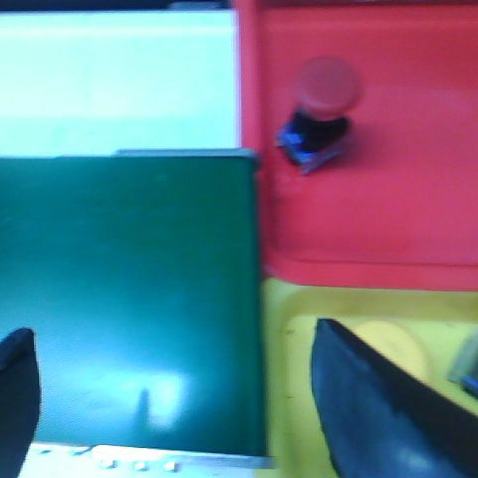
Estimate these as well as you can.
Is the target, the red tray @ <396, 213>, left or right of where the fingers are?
right
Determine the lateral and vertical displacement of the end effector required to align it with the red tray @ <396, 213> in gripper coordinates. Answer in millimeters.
right: 144 millimeters, down: 35 millimeters
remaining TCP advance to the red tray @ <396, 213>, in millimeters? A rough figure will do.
211 millimeters
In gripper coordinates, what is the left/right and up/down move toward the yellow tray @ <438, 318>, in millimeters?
right: 156 millimeters, down: 84 millimeters
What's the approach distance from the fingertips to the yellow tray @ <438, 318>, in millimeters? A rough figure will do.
162 millimeters
